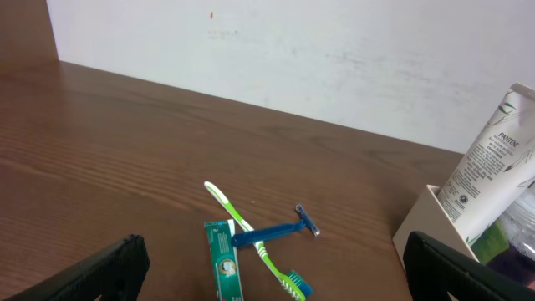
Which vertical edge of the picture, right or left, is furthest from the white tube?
Left.
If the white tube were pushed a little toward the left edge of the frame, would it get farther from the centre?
No.
